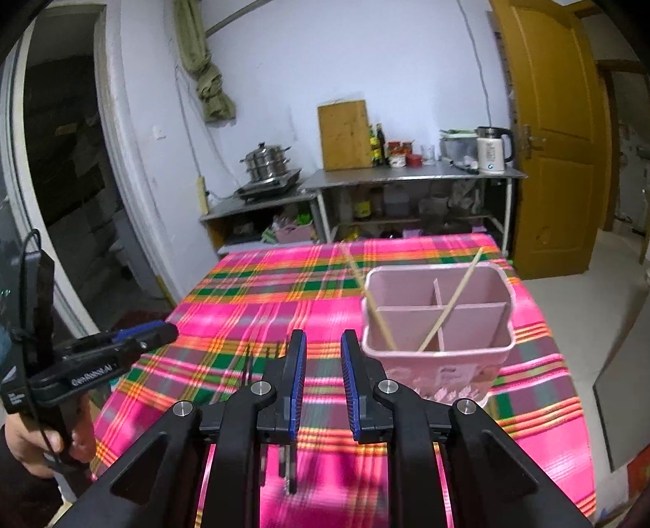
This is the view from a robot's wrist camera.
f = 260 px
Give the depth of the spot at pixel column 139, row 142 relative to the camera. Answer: 95.6cm.
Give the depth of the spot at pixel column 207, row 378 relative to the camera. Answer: 35.2cm.
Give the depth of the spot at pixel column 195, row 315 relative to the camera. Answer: 50.9cm.
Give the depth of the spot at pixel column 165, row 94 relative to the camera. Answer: 103.5cm.
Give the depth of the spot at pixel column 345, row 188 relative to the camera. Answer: 152.6cm.
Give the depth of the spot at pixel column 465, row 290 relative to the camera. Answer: 26.0cm.
